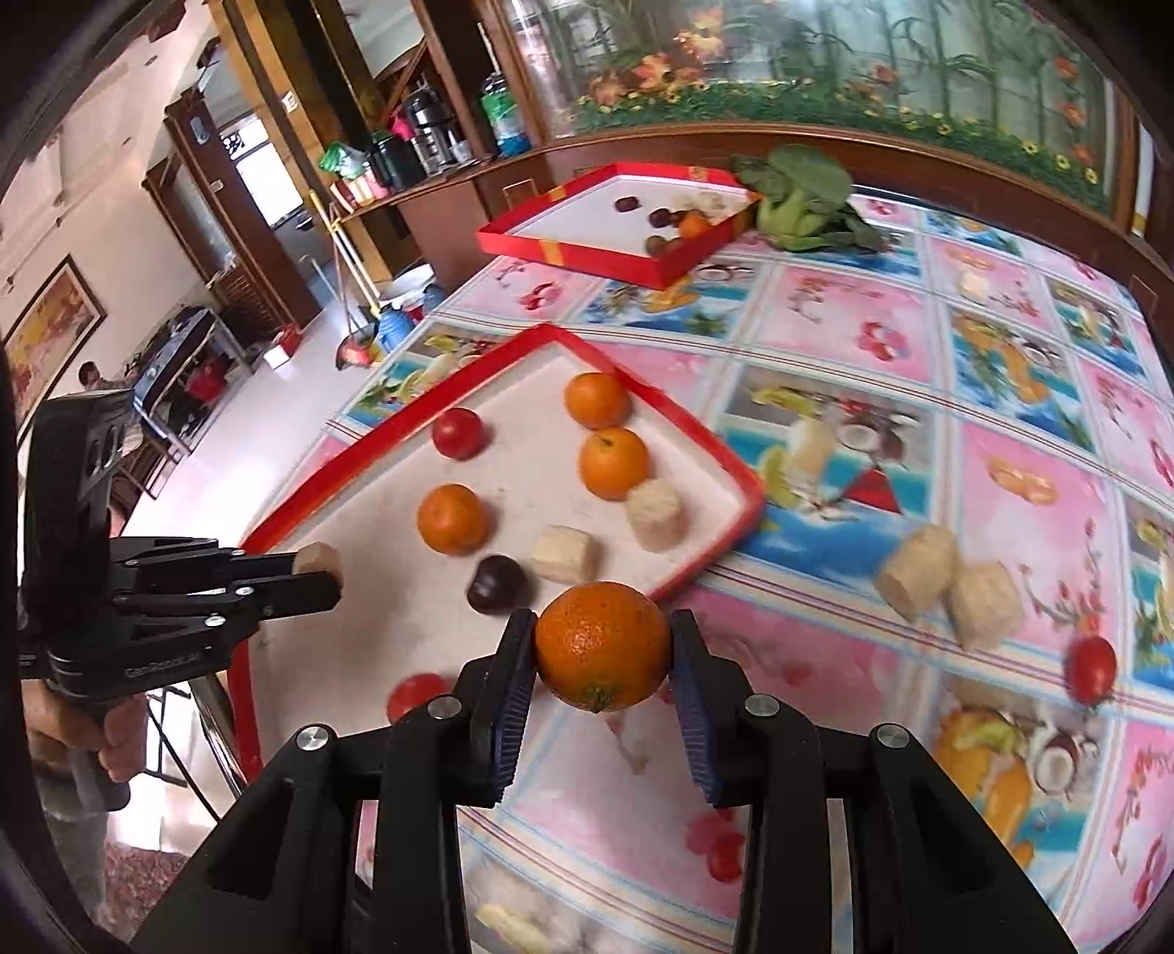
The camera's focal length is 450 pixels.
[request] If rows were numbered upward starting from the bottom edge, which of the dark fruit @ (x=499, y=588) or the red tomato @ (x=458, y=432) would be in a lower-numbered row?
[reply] the dark fruit
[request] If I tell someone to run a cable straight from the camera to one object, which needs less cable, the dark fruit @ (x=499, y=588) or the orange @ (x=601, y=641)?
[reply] the orange
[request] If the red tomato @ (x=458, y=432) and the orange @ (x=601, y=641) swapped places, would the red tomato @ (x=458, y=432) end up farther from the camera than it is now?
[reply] no
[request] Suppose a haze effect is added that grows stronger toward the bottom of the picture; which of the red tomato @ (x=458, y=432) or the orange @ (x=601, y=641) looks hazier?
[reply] the orange
